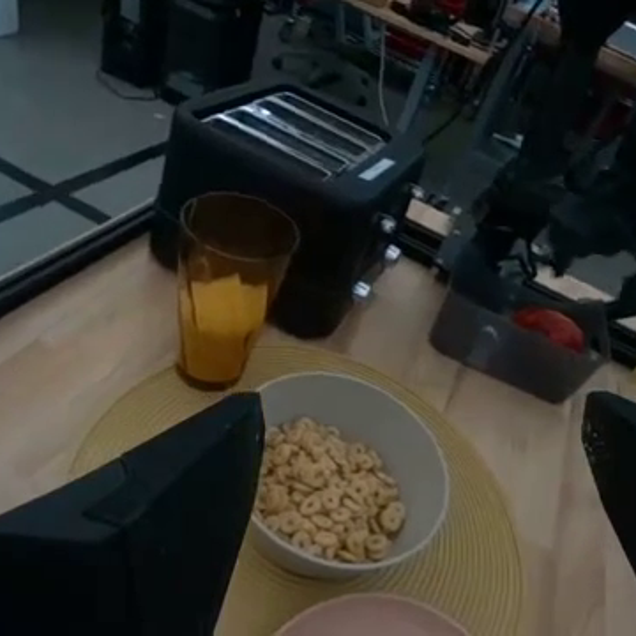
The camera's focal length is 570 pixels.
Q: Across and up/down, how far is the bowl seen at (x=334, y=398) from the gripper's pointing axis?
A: left by 0.053 m and down by 0.169 m
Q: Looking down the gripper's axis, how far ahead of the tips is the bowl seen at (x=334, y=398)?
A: 0.335 m
